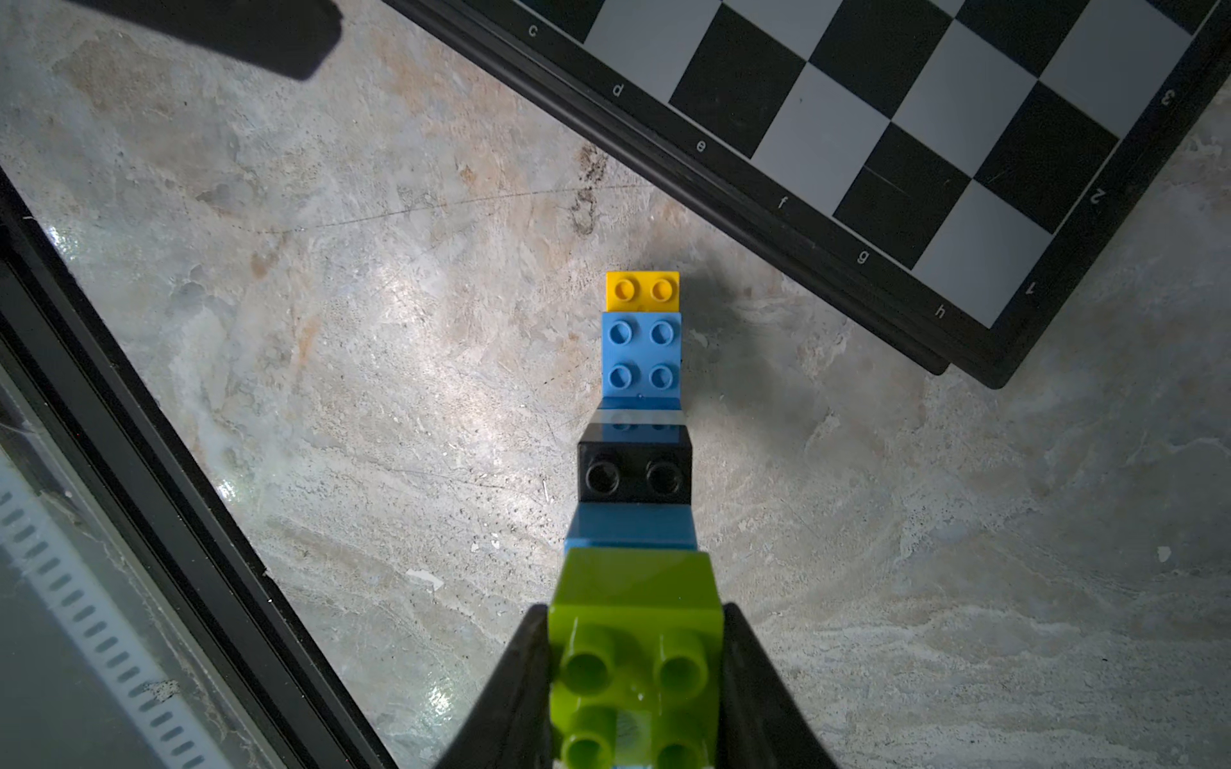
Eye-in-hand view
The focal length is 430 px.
Which of the lime-green brick located at (635, 615) or the yellow brick located at (638, 292) sits with a smaller gap to the image's upper border?
the yellow brick
Suppose a depth-based mist overlay is applied to the picture. Which of the lime-green brick located at (635, 615) or the blue brick located at (643, 345) would be hidden more by the mist?
the blue brick
